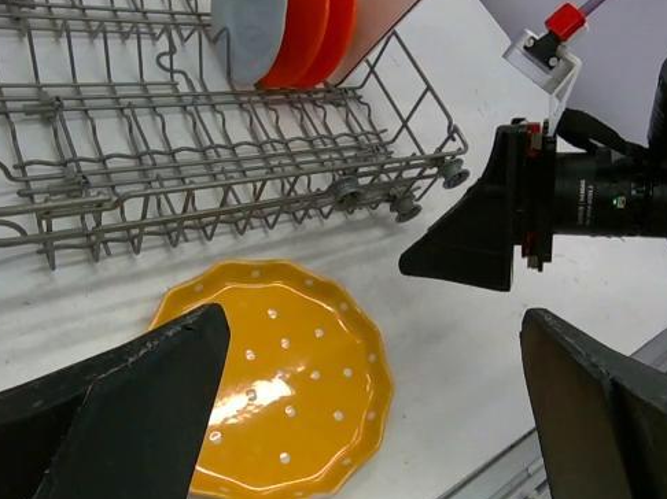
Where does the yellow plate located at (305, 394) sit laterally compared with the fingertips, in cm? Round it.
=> left by 6
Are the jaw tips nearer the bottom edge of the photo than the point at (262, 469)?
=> no
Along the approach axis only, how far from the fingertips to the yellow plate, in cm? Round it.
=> 10
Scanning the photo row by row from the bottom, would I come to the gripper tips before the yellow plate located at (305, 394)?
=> no
